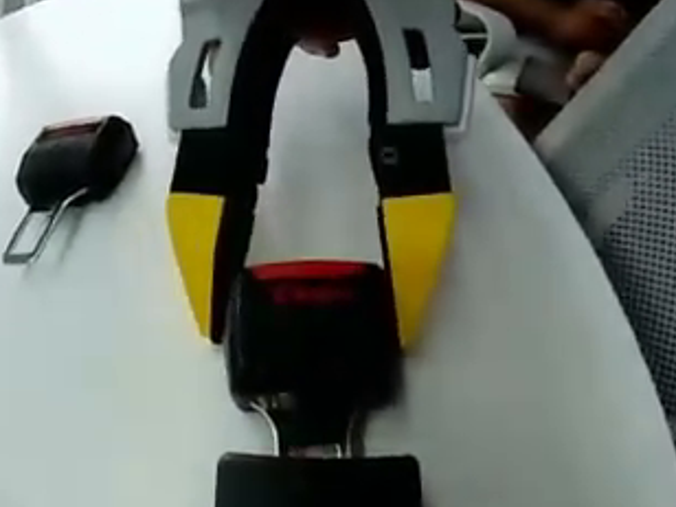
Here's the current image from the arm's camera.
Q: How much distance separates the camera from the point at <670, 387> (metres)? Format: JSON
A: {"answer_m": 0.171}
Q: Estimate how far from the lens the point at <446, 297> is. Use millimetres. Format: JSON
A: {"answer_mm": 168}
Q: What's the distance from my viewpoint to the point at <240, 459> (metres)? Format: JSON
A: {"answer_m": 0.098}
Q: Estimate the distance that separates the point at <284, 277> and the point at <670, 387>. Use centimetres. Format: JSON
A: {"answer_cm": 18.1}
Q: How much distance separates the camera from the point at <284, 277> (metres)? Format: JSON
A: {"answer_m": 0.134}
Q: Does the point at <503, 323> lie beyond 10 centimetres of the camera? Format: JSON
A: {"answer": true}
